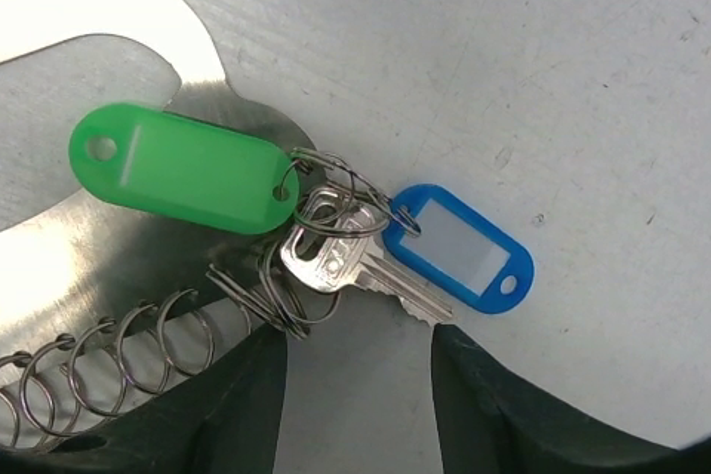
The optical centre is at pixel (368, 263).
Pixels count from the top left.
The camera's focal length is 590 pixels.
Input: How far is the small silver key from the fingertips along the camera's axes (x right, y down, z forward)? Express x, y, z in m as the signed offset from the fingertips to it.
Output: (-0.003, -0.019, -0.001)
